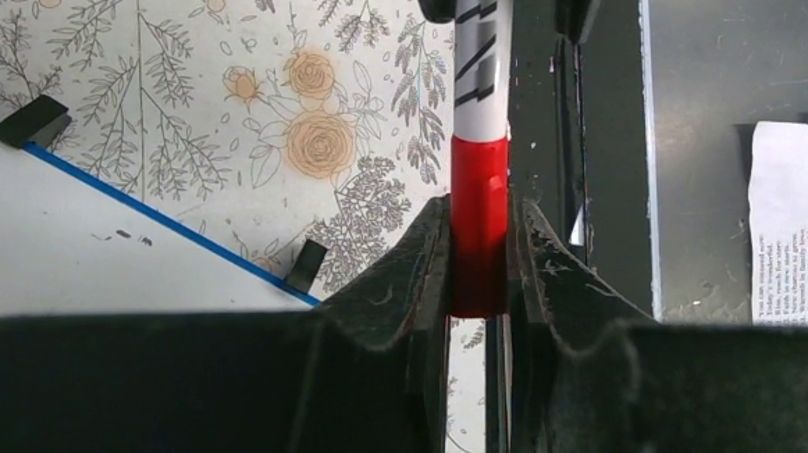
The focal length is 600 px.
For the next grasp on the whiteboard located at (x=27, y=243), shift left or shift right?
left

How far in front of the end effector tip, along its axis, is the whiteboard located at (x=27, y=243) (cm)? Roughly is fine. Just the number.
4

